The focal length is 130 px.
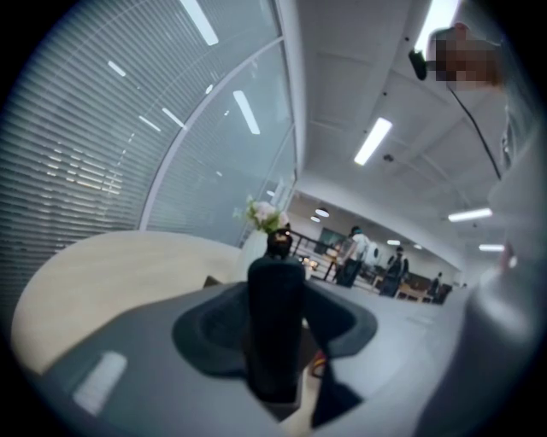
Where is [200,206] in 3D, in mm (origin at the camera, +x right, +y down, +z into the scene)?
(-472, -75, 733)

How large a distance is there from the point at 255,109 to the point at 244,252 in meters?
1.017

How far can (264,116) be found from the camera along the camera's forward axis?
939 millimetres

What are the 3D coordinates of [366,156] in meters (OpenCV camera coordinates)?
(1.681, -1.168, 1.978)

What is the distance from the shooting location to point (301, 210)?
4.336 metres

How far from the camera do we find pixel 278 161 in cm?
163.2

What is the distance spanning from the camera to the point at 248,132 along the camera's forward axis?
0.861m

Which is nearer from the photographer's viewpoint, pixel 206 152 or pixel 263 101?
pixel 206 152

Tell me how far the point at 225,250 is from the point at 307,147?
302.3 cm

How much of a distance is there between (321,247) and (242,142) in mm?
3473

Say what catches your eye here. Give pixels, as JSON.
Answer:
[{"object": "black remote control", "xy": [275, 333]}]

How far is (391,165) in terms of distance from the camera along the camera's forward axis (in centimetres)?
239.5

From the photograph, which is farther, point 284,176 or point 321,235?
point 321,235

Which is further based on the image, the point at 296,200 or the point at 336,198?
the point at 296,200

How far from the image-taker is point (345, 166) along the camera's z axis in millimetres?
3156

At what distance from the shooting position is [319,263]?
3390 millimetres

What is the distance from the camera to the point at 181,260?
391 millimetres

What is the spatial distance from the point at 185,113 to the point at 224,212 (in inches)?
28.57
